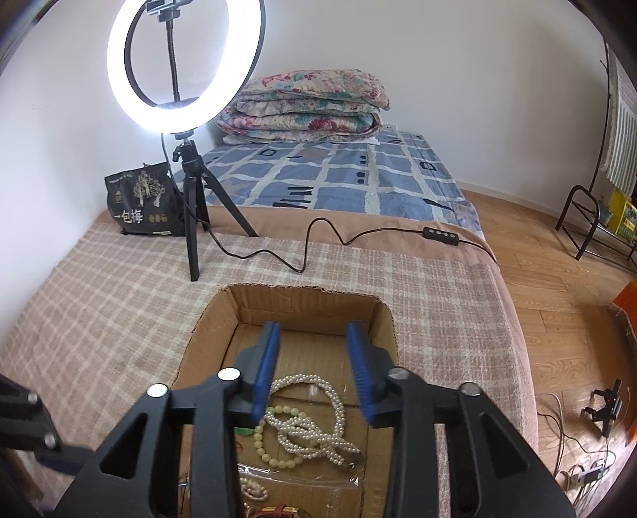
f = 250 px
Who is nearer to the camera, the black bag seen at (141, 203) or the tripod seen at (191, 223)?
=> The tripod, by the look of it.
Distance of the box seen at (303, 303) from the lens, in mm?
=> Depth: 241 mm.
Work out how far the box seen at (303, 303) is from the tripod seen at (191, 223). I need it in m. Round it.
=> Approximately 0.21 m.
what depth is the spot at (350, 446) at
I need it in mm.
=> 160 mm.
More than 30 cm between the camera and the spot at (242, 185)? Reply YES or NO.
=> YES
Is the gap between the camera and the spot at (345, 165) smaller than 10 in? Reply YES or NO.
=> NO
